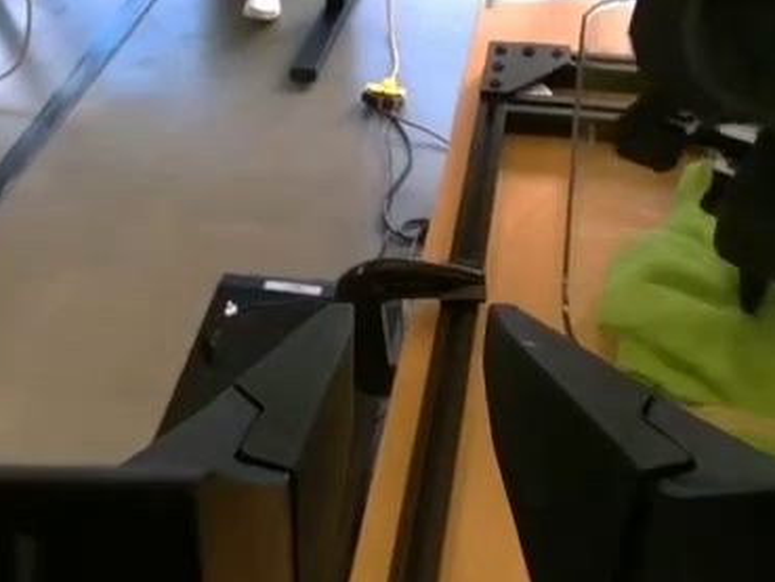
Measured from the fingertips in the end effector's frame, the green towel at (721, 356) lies 0.163 metres to the right, 0.117 metres down and 0.183 metres forward.
